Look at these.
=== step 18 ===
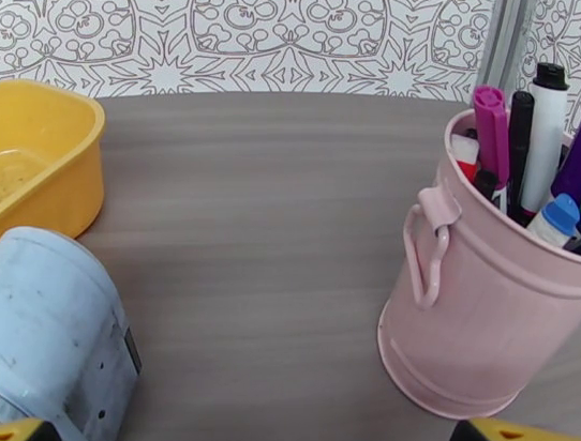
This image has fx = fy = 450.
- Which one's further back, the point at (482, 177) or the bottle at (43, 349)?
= point at (482, 177)
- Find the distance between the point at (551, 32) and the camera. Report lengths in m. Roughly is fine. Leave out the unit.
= 0.37
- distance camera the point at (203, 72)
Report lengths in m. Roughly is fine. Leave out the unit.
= 0.42
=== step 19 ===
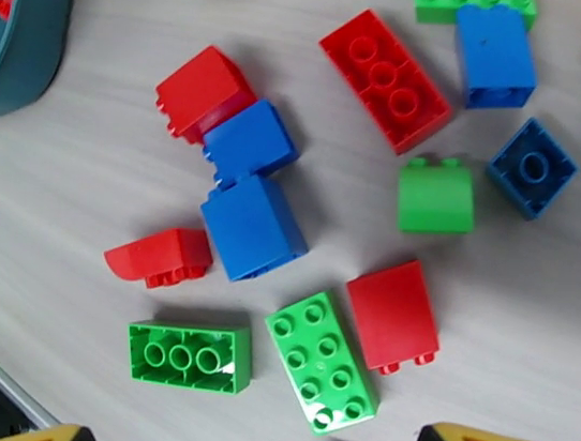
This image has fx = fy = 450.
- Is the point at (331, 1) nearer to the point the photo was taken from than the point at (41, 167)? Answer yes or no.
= yes
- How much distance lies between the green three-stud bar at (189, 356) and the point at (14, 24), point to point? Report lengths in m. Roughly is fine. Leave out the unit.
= 0.23
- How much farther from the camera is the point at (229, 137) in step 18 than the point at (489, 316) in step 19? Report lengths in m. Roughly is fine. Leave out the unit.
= 0.16
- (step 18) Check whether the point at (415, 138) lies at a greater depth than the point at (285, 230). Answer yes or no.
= yes
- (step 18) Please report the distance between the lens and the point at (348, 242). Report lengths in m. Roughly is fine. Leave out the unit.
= 0.27
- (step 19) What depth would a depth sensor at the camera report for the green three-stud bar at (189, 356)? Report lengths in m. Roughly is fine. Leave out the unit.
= 0.21
